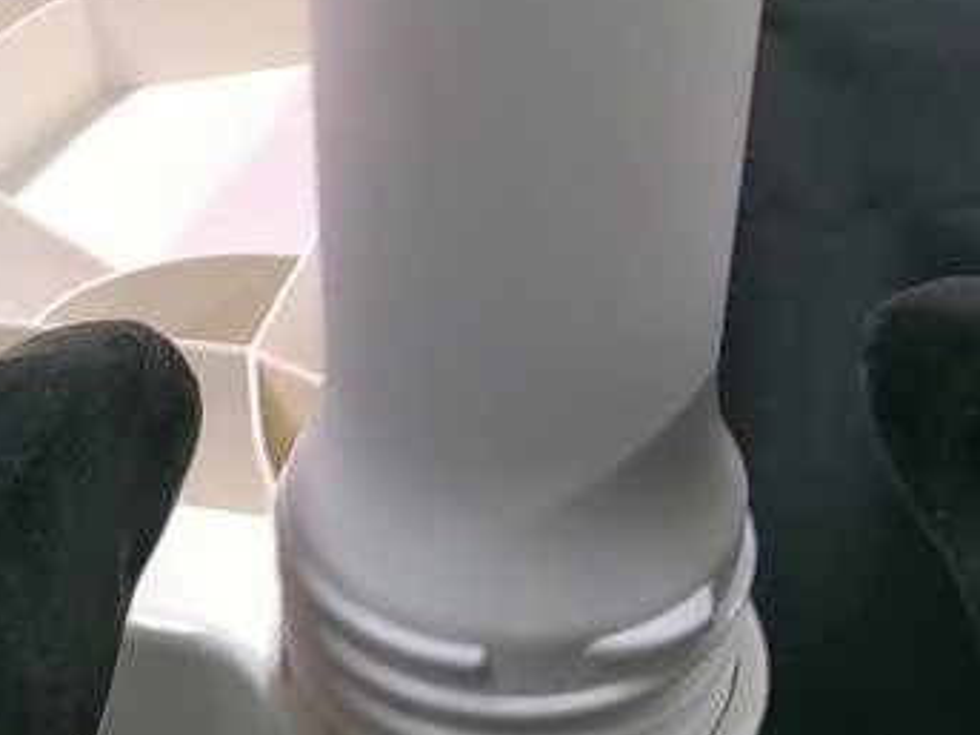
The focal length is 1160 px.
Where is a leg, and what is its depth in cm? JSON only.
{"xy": [521, 141], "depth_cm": 7.9}
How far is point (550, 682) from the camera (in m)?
0.096
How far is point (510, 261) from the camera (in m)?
0.084
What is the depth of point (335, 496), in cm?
10.1
